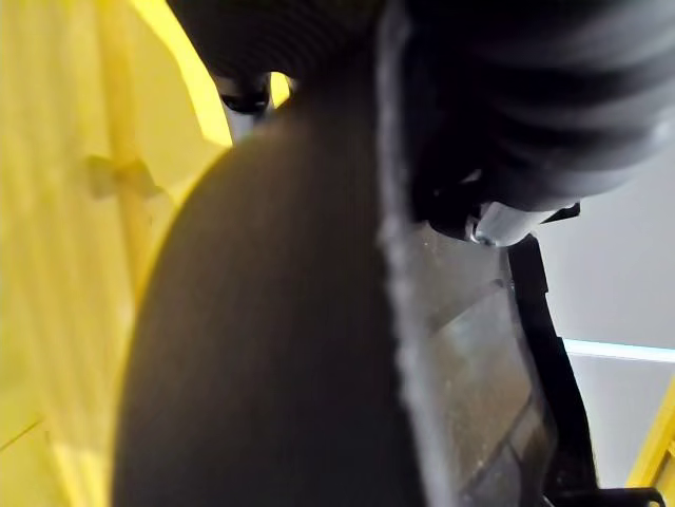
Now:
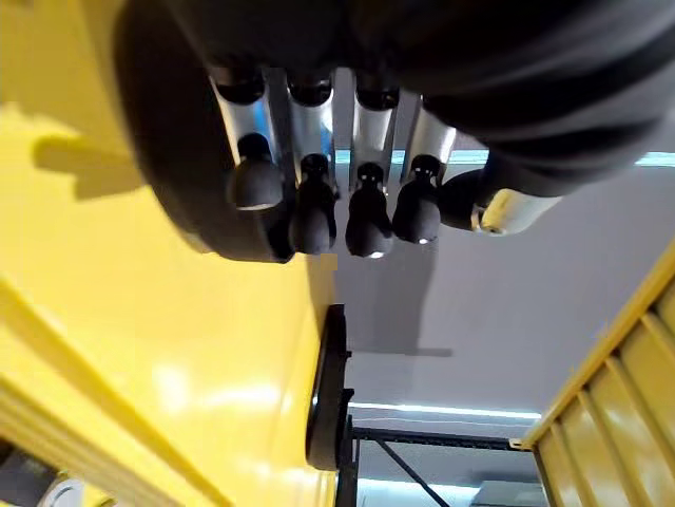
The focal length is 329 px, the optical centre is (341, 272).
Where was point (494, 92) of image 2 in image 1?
on the gripper
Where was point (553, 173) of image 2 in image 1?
on the gripper
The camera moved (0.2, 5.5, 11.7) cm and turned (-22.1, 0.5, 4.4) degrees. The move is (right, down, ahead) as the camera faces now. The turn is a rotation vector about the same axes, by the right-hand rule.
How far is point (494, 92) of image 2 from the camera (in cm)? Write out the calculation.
Match in image 1: it moves with the camera, so can't triangulate
Estimated depth ≈ 5.0 cm
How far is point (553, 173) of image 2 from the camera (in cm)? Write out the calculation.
Match in image 1: it moves with the camera, so can't triangulate
Estimated depth ≈ 6.9 cm
